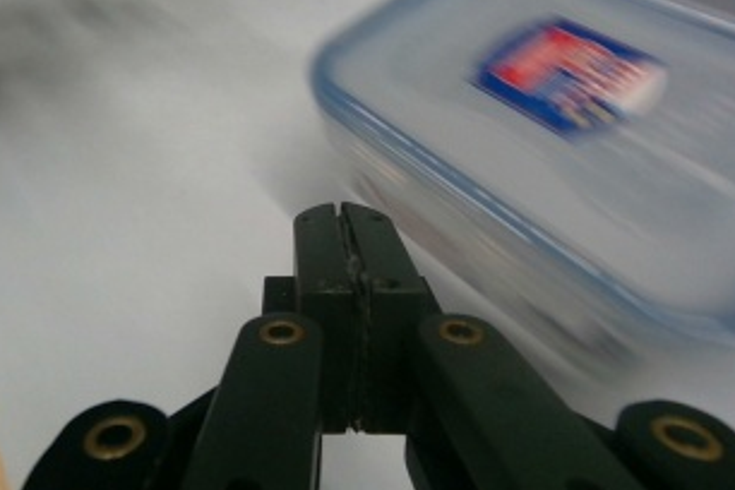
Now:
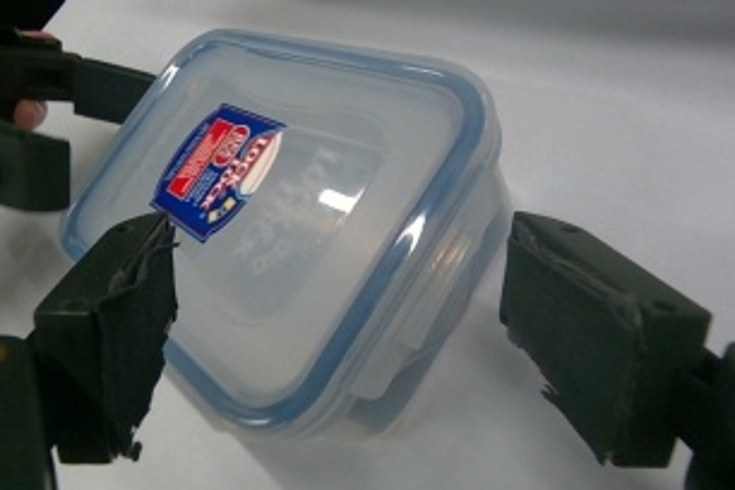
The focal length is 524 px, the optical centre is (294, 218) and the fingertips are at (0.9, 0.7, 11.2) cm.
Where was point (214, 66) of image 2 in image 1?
out of view
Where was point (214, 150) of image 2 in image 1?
[562, 57]
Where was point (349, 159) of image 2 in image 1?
out of view
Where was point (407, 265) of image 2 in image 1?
out of view
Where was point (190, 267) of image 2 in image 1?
[553, 162]
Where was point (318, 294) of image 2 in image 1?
out of view
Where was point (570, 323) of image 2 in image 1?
out of view
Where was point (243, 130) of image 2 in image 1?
[602, 51]
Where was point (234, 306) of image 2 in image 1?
[628, 213]
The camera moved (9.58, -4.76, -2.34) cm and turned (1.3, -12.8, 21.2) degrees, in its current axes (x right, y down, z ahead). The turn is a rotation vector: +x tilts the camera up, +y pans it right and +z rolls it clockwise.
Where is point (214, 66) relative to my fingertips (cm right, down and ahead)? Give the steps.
Same point in image 1: out of view, so can't triangulate
Depth: about 16.7 cm
Right of the camera = (x - centre x) * depth / focal length = (214 - 294) * 16.7 / 524 = -2.5 cm
Down from the camera = (y - centre y) * depth / focal length = (66 - 218) * 16.7 / 524 = -4.8 cm
From the fingertips = (right, down, depth) - fingertips = (-2.5, -4.8, 16.7) - (0.9, 0.7, 11.2) = (-3.4, -5.5, 5.5) cm
Is that point where the fingertips would close? no
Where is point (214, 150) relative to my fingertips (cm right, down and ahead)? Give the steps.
Same point in image 1: (562, 57)
Lens distortion: small
Corrected for the turn = (562, 57) rotated by (-1.3, 12.8, -21.2) degrees = (635, -72)
Disparity in x = 635 - 214 = 421 px
Pixels from centre = 635 - 294 = 341 px
Depth = (focal length * move right - pixels from centre * move ahead) / disparity = (524 * 9.58 - 341 * (-2.34)) / 421 = (5019.92 - (-797.94)) / 421 = 5817.86 / 421 = 13.8 cm
Right of the camera = (x - centre x) * depth / focal length = (214 - 294) * 13.8 / 524 = -2.1 cm
Down from the camera = (y - centre y) * depth / focal length = (150 - 218) * 13.8 / 524 = -1.8 cm
From the fingertips = (right, down, depth) - fingertips = (-2.1, -1.8, 13.8) - (0.9, 0.7, 11.2) = (-3.0, -2.5, 2.6) cm
Is that point where the fingertips would close? no
